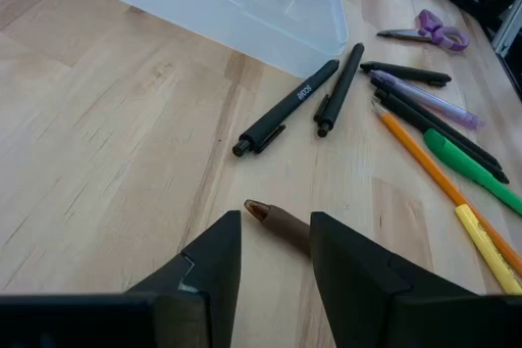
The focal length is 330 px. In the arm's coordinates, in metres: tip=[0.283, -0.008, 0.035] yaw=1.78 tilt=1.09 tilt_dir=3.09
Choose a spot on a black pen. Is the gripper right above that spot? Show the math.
Black pen: pixel (265, 130)
Spot straight below the gripper: (233, 264)
Offset right in the image: about 0.011 m
Offset up in the image: about 0.070 m
Image right, in the arm's axes = (cos(yaw), sin(yaw)) = (cos(1.78), sin(1.78)) = (-0.208, 0.978)
Image up, in the arm's axes = (-sin(yaw), cos(yaw)) = (-0.978, -0.208)
Move = offset right * image right + offset up * image up = 0.011 * (-0.208, 0.978) + 0.070 * (-0.978, -0.208) = (-0.071, -0.004) m
Target = tip + move = (0.283, -0.008) + (-0.071, -0.004) = (0.212, -0.012) m
Length of the move = sqrt((-0.071)^2 + (-0.004)^2) = 0.071 m
Lined up (within 0.02 m)? 0.071 >= 0.02, so no
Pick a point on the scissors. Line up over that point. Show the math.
Scissors: pixel (449, 37)
Spot straight below the gripper: (233, 264)
Offset right in the image: about 0.273 m
Offset up in the image: about 0.334 m
Image right, in the arm's axes = (cos(yaw), sin(yaw)) = (cos(1.78), sin(1.78)) = (-0.208, 0.978)
Image up, in the arm's axes = (-sin(yaw), cos(yaw)) = (-0.978, -0.208)
Move = offset right * image right + offset up * image up = 0.273 * (-0.208, 0.978) + 0.334 * (-0.978, -0.208) = (-0.383, 0.198) m
Target = tip + move = (0.283, -0.008) + (-0.383, 0.198) = (-0.100, 0.190) m
Length of the move = sqrt((-0.383)^2 + 0.198^2) = 0.431 m
Already lined up (within 0.02 m)? 0.431 >= 0.02, so no
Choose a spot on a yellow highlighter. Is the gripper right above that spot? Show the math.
Yellow highlighter: pixel (501, 269)
Spot straight below the gripper: (233, 264)
Offset right in the image: about 0.183 m
Offset up in the image: about 0.027 m
Image right, in the arm's axes = (cos(yaw), sin(yaw)) = (cos(1.78), sin(1.78)) = (-0.208, 0.978)
Image up, in the arm's axes = (-sin(yaw), cos(yaw)) = (-0.978, -0.208)
Move = offset right * image right + offset up * image up = 0.183 * (-0.208, 0.978) + 0.027 * (-0.978, -0.208) = (-0.064, 0.173) m
Target = tip + move = (0.283, -0.008) + (-0.064, 0.173) = (0.219, 0.165) m
Length of the move = sqrt((-0.064)^2 + 0.173^2) = 0.184 m
Lined up (within 0.02 m)? 0.184 >= 0.02, so no
